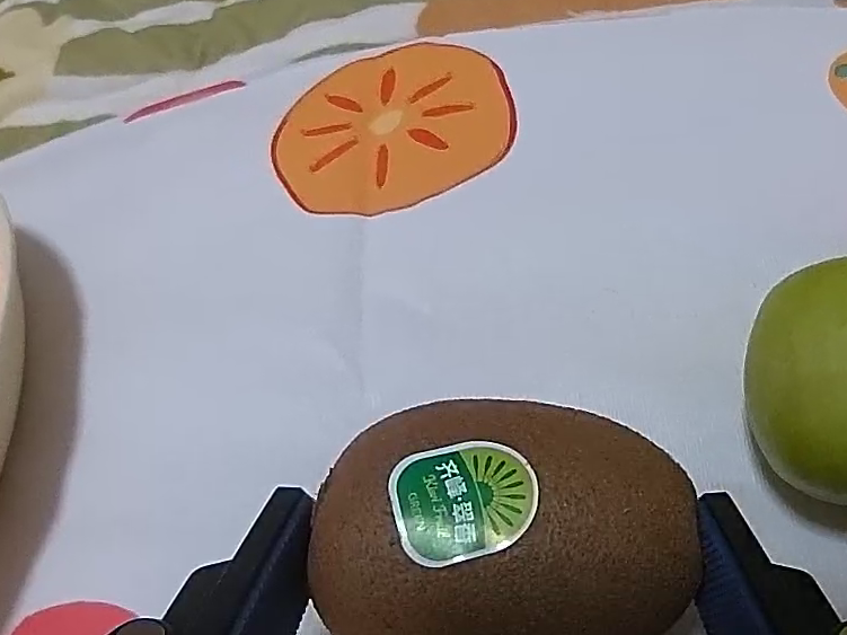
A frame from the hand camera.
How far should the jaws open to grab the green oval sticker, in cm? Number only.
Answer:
2.1
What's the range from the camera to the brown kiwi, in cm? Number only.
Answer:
9.2
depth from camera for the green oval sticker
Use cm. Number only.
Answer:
9.3
